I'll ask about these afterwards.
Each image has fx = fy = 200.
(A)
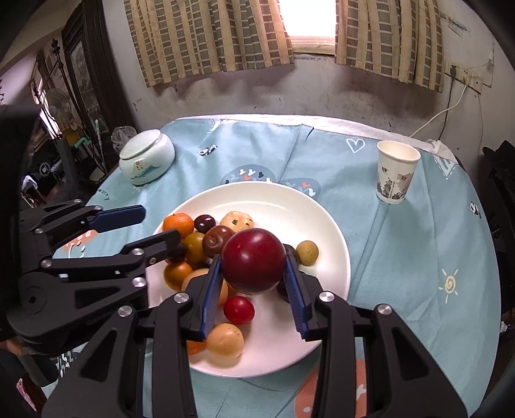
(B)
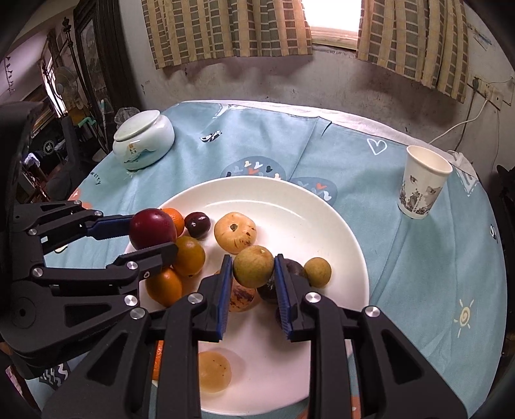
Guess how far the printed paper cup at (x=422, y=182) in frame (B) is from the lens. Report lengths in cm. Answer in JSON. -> {"estimate_cm": 17.2}
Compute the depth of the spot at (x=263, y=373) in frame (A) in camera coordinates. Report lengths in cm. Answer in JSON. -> {"estimate_cm": 13.0}
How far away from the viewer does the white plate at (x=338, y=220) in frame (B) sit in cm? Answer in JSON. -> {"estimate_cm": 19.0}
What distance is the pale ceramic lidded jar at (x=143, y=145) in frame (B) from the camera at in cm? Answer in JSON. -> {"estimate_cm": 30.5}
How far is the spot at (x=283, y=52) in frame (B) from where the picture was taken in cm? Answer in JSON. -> {"estimate_cm": 57.4}
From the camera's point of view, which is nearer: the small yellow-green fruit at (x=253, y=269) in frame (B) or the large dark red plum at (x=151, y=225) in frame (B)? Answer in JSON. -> {"estimate": "small yellow-green fruit"}
